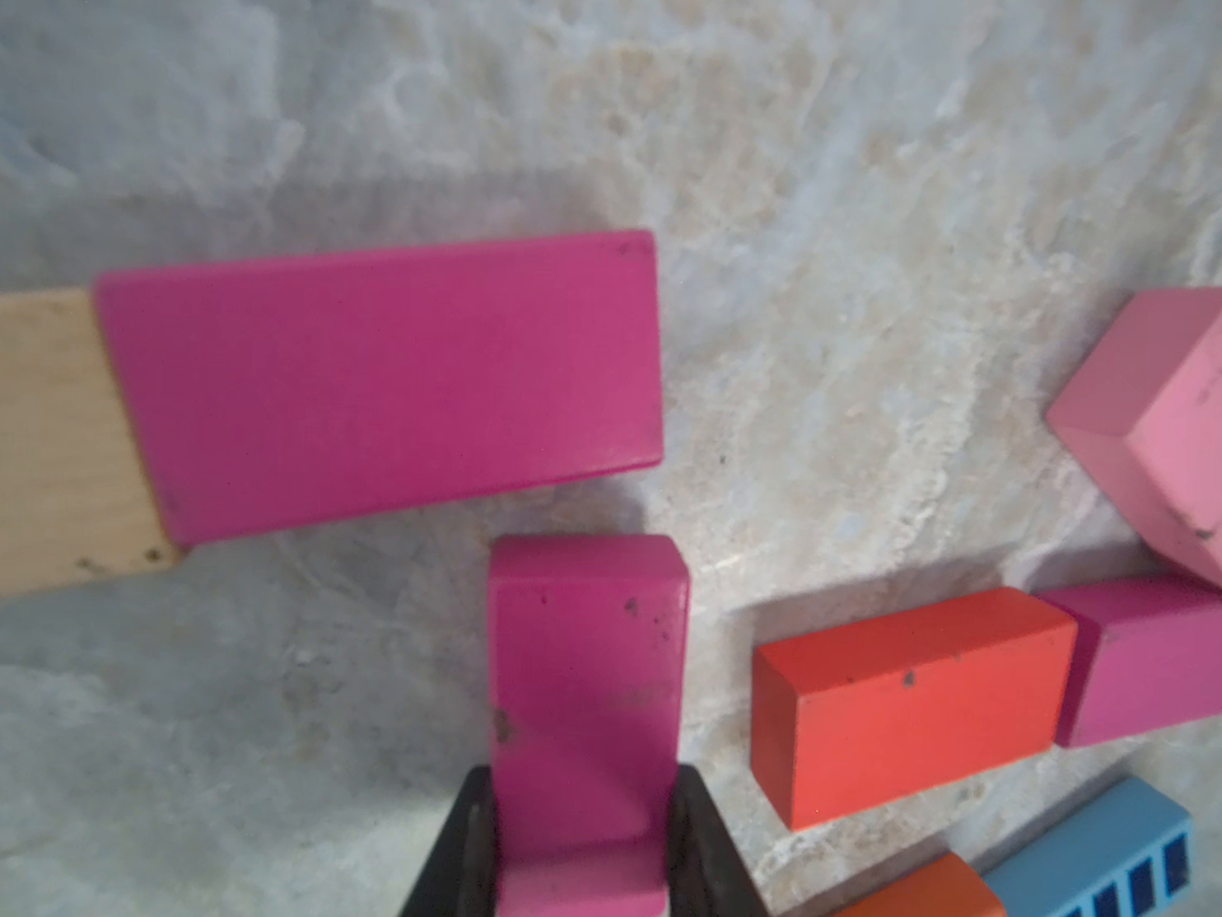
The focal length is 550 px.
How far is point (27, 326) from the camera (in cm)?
5.6
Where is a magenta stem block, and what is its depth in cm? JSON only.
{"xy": [1179, 656], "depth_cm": 11.4}
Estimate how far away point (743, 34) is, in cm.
7.8
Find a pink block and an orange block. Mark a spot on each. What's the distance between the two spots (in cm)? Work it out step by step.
Pink block: at (586, 597), depth ≈ 7.6 cm
Orange block: at (899, 704), depth ≈ 9.9 cm
Gap in the image plane ≈ 6.1 cm
Depth gap = 9.9 − 7.6 = 2.3 cm
Total distance = √(gap in the image plane² + depth gap²) = √(6.1² + 2.3²) = 6.5 cm
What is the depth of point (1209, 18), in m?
0.094
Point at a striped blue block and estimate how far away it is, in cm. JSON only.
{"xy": [1107, 868], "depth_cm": 13.7}
